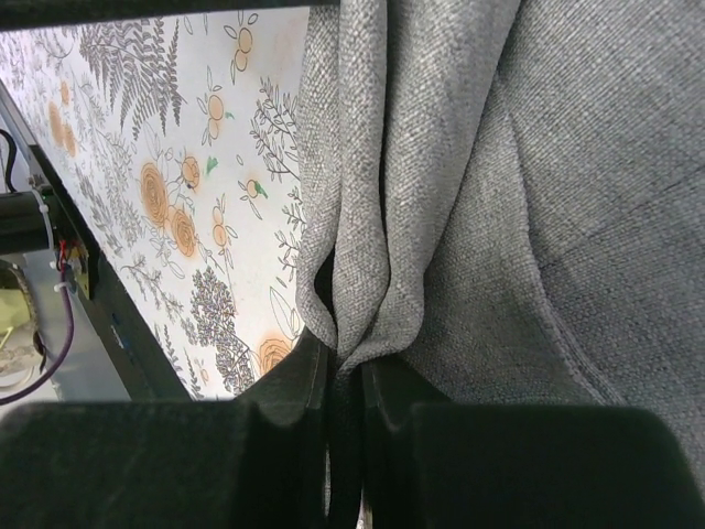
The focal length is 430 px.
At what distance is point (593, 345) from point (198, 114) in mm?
193

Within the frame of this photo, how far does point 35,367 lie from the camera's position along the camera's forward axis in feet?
2.792

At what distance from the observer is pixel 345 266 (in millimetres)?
102

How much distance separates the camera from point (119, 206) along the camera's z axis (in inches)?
12.52

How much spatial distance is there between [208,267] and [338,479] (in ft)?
0.532

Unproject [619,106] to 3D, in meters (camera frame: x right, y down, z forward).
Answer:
(0.054, -0.033, 0.086)

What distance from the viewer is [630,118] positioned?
0.086m

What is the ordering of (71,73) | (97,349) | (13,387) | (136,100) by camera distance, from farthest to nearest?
(13,387) → (97,349) → (71,73) → (136,100)

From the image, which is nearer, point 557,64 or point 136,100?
point 557,64

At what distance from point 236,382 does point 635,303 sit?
0.204 meters

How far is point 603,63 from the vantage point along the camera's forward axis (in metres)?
0.087

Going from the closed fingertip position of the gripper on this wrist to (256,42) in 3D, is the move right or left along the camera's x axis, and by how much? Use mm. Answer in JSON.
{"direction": "left", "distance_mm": 36}

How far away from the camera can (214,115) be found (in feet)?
0.650

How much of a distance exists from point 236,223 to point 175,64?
87 mm

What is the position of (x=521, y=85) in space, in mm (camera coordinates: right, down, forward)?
(39, -42, 98)

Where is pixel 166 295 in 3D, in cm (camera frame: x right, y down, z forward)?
(-12.4, 1.8, 28.8)

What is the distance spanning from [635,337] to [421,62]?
7.5 cm

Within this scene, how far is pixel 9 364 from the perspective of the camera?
32.35 inches

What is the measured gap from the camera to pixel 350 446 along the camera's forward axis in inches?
4.03

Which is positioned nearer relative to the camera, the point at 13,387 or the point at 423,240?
the point at 423,240

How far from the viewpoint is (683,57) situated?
0.078 metres

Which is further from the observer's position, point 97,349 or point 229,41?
point 97,349

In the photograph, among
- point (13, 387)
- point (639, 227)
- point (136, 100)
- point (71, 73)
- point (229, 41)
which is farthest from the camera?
point (13, 387)

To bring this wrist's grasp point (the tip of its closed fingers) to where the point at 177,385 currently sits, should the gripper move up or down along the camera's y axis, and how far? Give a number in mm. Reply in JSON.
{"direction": "down", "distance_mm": 65}

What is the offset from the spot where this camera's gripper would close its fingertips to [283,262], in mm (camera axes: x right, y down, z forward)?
(-28, -22, 35)

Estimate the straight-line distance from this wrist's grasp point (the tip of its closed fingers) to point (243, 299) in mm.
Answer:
85
